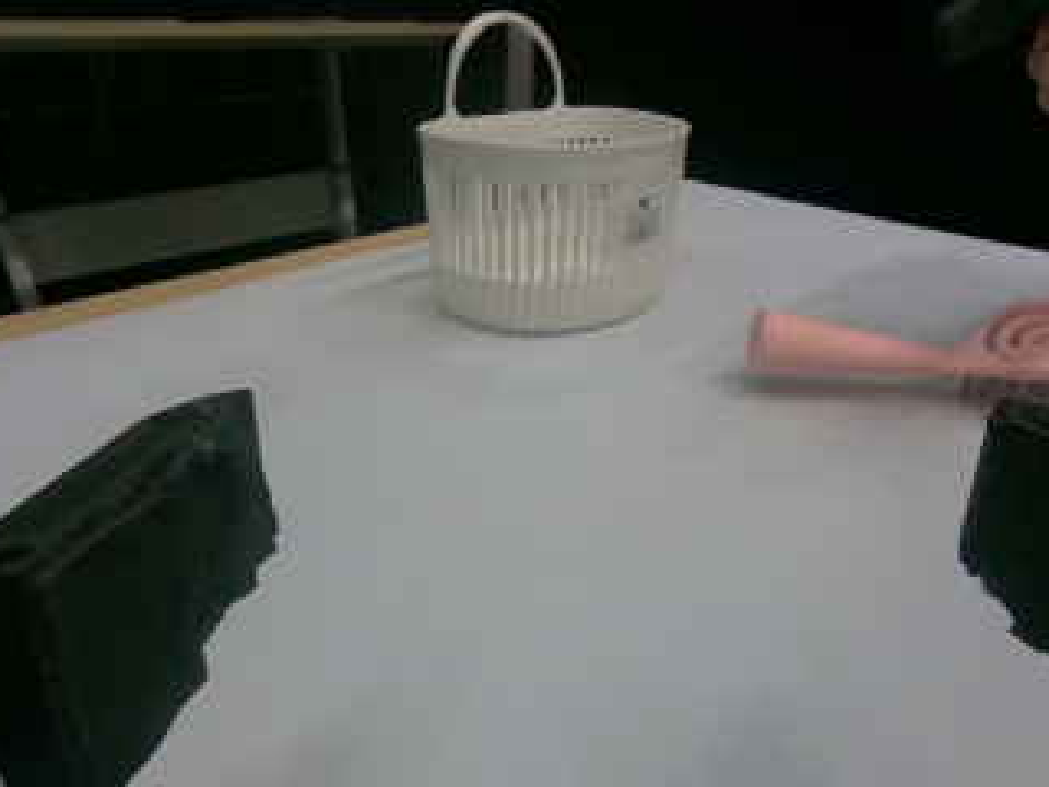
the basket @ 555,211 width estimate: 14.3 centimetres
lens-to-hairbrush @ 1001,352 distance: 32.2 centimetres
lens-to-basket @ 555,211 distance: 35.3 centimetres
